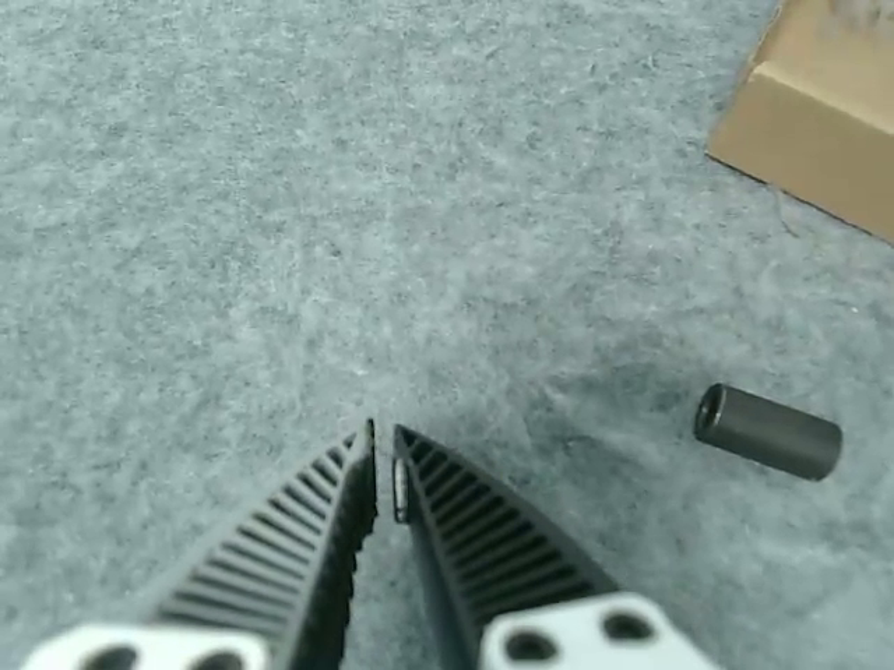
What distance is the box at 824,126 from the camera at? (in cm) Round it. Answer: 19 cm or so.
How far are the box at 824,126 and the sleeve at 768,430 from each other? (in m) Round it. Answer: ~0.09 m
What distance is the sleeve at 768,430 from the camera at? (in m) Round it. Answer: It's about 0.17 m away.
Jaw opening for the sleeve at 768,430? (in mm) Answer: Probably around 17 mm.
